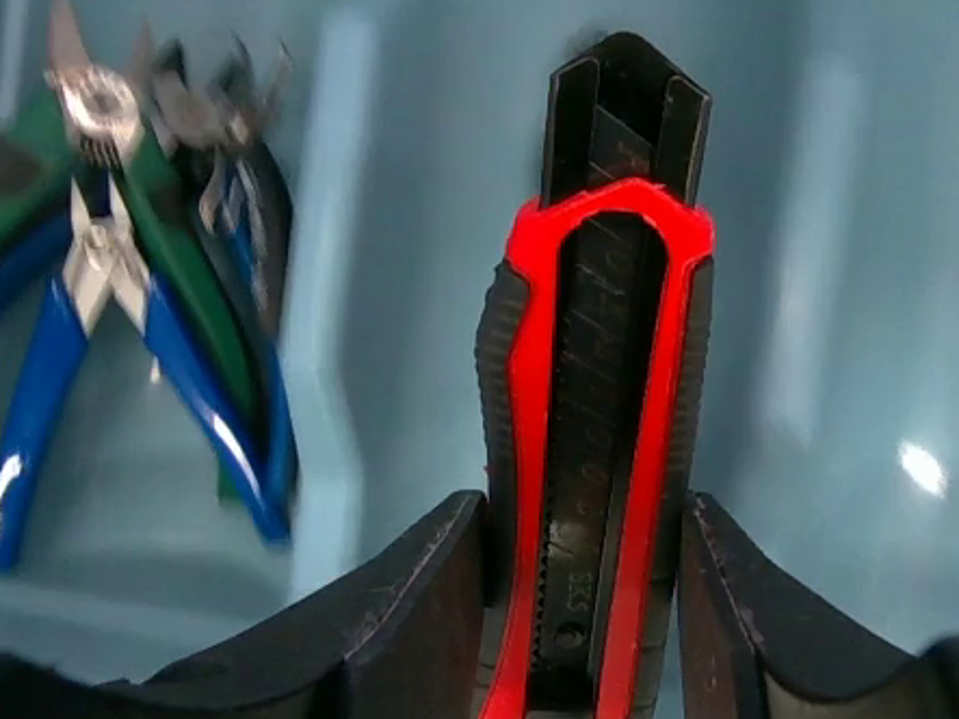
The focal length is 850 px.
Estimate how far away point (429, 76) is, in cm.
24.1
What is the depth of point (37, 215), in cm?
23.8
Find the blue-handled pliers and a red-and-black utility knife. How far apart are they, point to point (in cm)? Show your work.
Blue-handled pliers: at (104, 267), depth: about 25.0 cm
Red-and-black utility knife: at (596, 317), depth: about 12.7 cm
Offset across the image: about 15.1 cm
Depth offset = 25.0 - 12.7 = 12.3 cm
Total distance = sqrt(offset across the image^2 + depth offset^2) = sqrt(15.1^2 + 12.3^2) = 19.5 cm
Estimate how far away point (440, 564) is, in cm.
11.0
